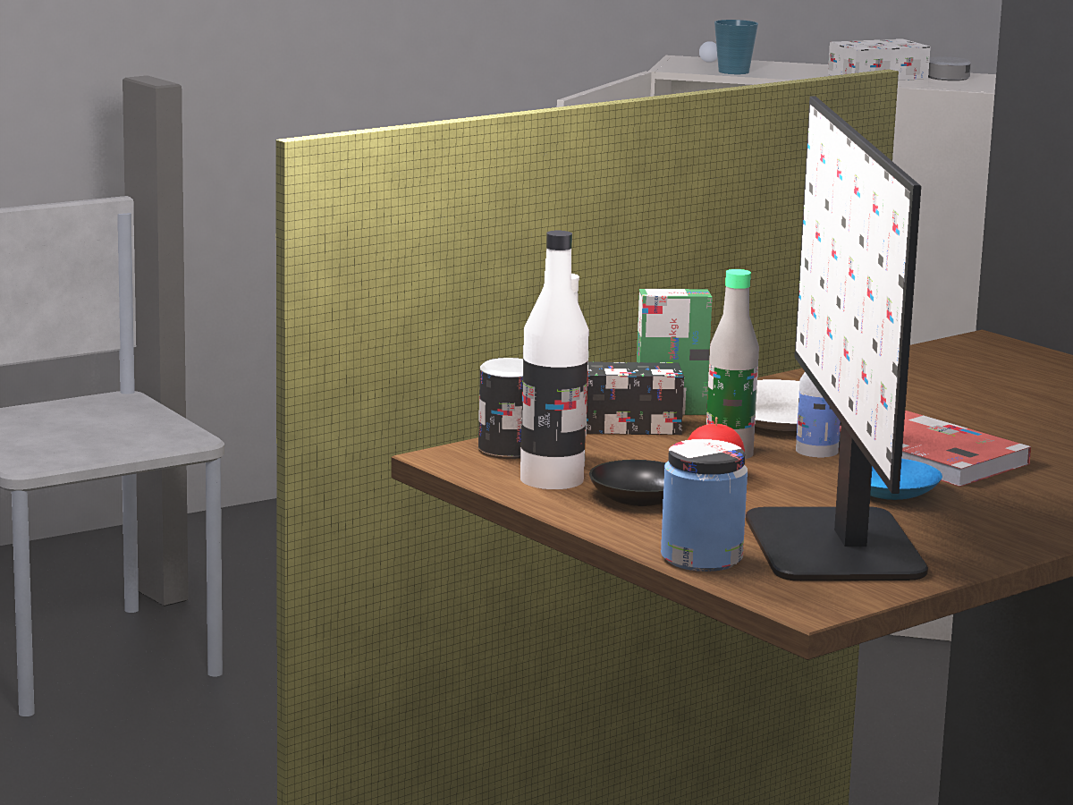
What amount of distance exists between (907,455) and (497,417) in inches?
19.82

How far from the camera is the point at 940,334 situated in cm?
488.1

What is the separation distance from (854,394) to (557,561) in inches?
39.38

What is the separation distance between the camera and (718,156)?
362.0 centimetres

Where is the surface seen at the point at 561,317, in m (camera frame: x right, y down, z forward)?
(0.030, -0.099, 2.924)

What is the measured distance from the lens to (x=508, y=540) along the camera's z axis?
353.7 centimetres

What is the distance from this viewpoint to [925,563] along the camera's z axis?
2.735 m

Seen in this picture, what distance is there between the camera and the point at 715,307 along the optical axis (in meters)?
3.690

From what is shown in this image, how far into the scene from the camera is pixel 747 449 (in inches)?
122.27

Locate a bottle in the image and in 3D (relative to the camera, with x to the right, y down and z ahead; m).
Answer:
(734, 363), at (0.241, -0.047, 3.065)

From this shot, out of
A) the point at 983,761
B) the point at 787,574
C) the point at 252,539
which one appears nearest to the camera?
the point at 787,574

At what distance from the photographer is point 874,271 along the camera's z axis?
8.501ft

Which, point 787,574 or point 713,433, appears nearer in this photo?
point 787,574

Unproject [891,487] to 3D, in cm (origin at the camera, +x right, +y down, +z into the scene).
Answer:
(35.6, 8.6, 252.4)

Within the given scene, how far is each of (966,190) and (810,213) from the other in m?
1.958

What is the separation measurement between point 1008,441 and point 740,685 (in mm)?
927

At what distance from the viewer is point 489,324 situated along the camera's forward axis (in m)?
3.419

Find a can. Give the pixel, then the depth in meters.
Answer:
(501, 408), 3.060 meters

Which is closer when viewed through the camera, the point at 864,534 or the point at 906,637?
the point at 864,534
